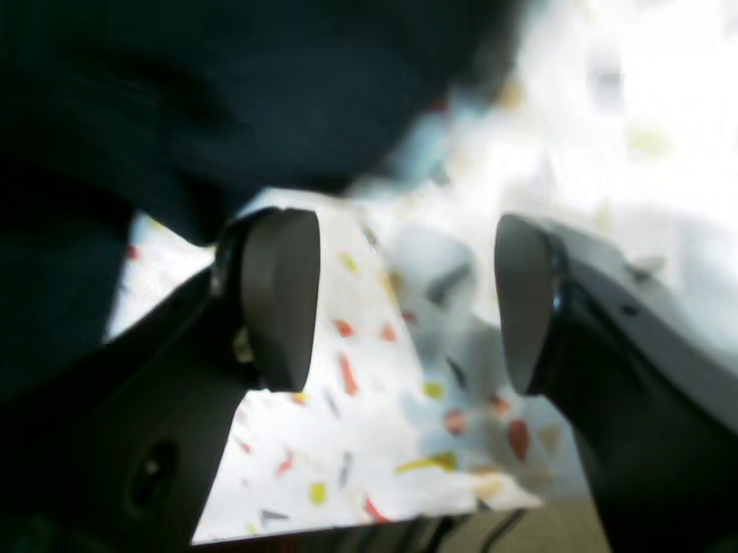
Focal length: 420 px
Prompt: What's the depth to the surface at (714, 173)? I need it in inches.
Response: 3.7 in

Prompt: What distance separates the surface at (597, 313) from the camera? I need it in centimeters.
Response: 7.2 cm

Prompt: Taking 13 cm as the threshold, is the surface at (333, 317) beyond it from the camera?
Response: Yep

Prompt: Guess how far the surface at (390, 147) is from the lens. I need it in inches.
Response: 5.1 in

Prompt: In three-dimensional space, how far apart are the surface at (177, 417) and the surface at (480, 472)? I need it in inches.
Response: 4.5 in

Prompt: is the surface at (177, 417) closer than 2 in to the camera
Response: Nope

